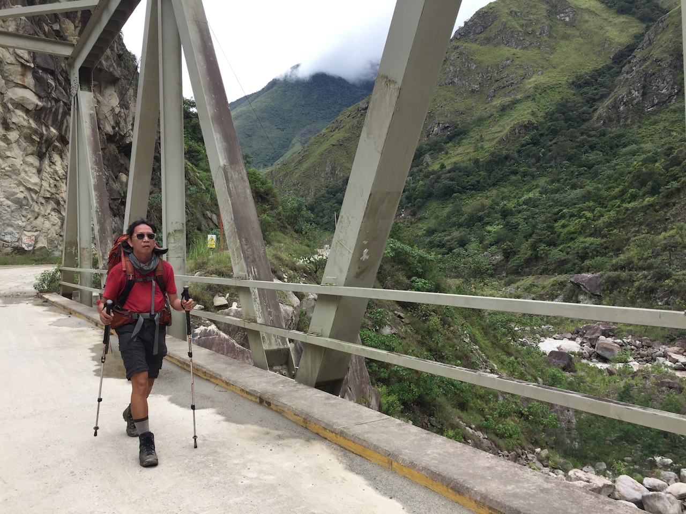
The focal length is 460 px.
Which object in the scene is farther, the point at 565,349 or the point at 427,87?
the point at 565,349

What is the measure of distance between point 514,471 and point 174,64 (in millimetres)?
6490

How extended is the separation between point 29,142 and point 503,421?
94.7 ft

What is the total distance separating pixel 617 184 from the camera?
5988 cm

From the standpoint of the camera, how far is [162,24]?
6469 millimetres

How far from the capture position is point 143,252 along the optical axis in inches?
127

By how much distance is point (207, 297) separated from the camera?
8961 millimetres

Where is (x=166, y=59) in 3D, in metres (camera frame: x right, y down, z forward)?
(-2.46, -2.76, 6.50)

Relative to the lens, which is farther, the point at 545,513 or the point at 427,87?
the point at 427,87

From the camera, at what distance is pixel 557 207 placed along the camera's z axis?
217ft

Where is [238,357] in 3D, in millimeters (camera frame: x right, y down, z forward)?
(-1636, 1577, 7285)

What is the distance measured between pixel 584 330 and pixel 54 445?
29.6 meters

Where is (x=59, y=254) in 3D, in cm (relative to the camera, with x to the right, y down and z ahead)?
(-1781, -18, 2912)

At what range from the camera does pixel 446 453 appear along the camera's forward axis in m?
2.68

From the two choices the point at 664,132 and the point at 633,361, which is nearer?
the point at 633,361

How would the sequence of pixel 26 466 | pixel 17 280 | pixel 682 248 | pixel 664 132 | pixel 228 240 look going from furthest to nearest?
pixel 664 132
pixel 682 248
pixel 17 280
pixel 228 240
pixel 26 466

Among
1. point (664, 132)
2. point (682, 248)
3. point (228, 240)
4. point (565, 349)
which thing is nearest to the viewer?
point (228, 240)

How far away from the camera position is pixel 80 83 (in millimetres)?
11484

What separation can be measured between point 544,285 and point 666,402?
32501 millimetres

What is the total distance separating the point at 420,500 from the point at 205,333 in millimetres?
5703

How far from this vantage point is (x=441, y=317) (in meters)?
14.0

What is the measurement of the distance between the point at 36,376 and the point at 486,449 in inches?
329

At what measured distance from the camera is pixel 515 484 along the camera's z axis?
7.45ft
